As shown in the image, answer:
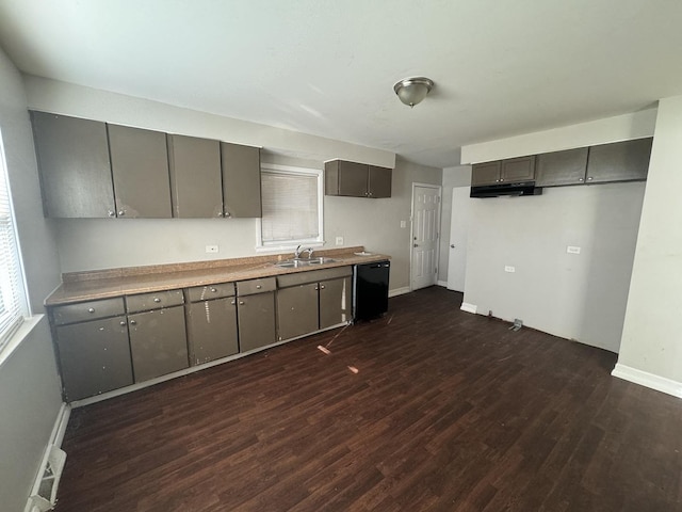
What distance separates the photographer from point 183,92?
7.31ft

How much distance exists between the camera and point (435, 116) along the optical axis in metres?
2.68

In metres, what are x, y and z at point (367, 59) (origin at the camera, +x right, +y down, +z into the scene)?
(0.17, -1.26, 1.72)

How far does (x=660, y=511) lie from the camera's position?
1.40 metres

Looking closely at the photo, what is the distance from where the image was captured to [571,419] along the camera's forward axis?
2029 millimetres

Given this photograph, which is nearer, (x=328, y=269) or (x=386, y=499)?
(x=386, y=499)

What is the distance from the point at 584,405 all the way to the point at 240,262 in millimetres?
3543

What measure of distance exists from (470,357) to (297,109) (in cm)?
309

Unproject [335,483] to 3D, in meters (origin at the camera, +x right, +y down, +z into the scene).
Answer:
(-0.03, 1.30, 1.53)

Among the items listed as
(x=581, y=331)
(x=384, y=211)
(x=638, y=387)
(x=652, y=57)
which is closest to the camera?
(x=652, y=57)

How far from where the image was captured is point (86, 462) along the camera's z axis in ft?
5.41

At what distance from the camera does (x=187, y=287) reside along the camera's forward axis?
8.01 ft

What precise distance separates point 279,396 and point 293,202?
7.79ft

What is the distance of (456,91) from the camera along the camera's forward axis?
2137mm

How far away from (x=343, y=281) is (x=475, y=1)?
283 cm

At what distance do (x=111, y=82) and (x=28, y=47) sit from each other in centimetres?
46

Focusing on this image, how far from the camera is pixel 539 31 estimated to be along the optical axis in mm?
1456

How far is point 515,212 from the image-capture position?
3693 mm

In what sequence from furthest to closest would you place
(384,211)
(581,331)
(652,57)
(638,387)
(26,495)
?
(384,211), (581,331), (638,387), (652,57), (26,495)

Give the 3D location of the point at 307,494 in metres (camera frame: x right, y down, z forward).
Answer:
(-0.18, 1.31, 1.47)

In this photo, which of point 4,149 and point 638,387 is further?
point 638,387

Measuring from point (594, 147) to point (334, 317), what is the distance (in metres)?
3.49

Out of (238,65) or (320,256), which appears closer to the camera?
(238,65)
